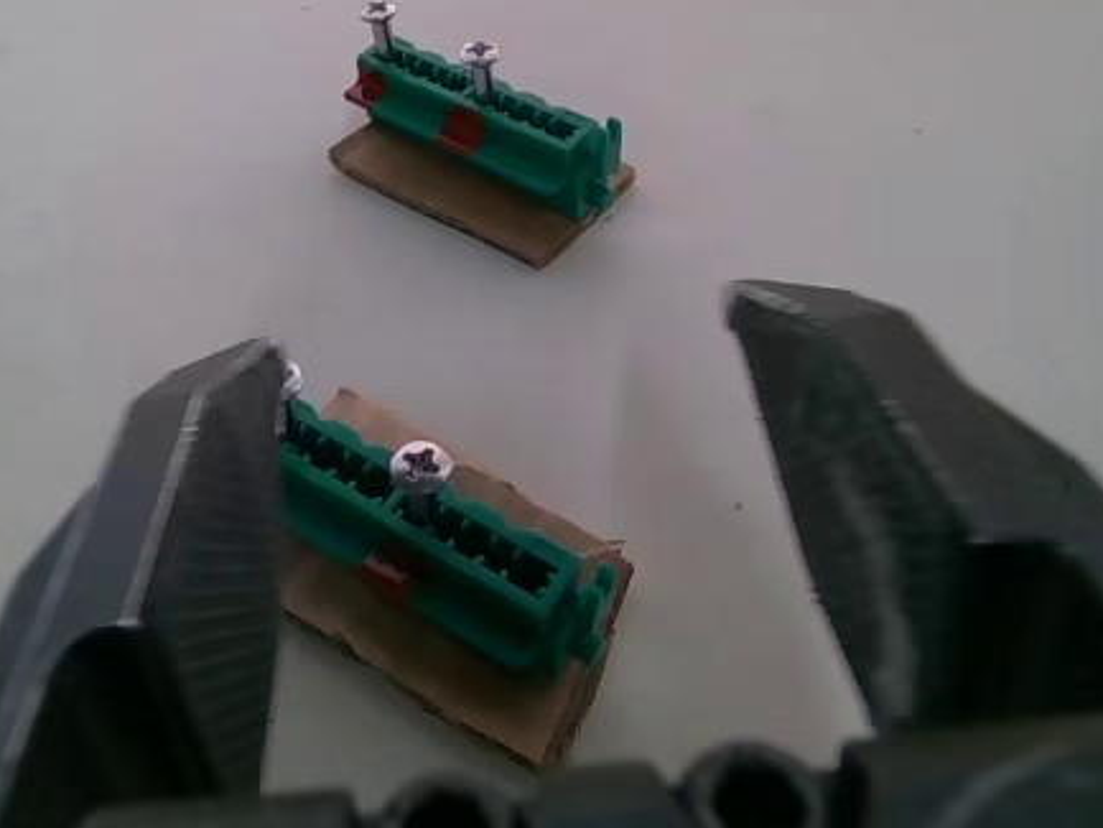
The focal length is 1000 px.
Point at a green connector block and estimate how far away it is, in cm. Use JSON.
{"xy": [469, 571], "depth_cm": 10.7}
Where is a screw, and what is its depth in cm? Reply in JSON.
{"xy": [380, 11], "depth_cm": 16.9}
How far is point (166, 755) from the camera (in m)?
0.068
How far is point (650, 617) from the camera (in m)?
0.117
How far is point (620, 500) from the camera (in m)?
0.127
